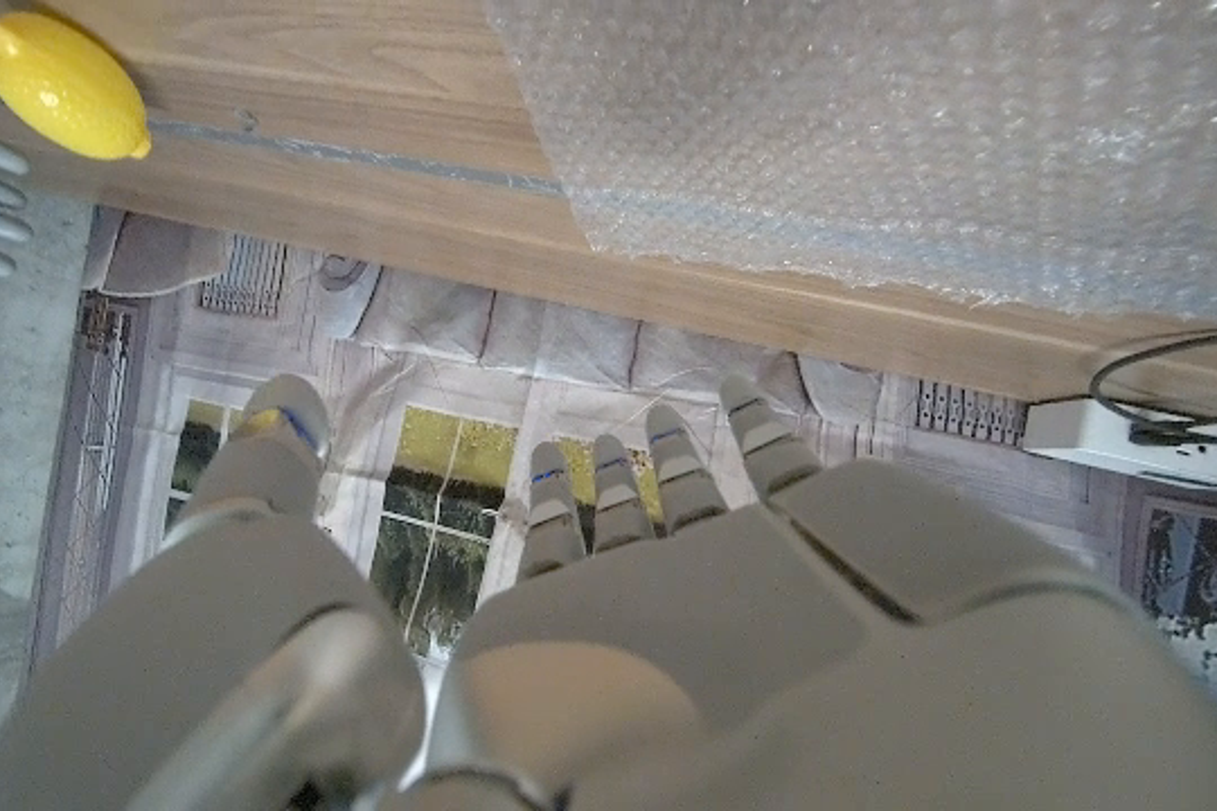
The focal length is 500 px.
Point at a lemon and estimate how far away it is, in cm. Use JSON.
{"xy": [66, 84], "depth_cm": 28.0}
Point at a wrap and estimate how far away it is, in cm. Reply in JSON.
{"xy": [907, 136], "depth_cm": 20.1}
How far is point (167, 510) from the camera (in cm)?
68.6
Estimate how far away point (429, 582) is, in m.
0.555
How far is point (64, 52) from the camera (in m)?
0.277
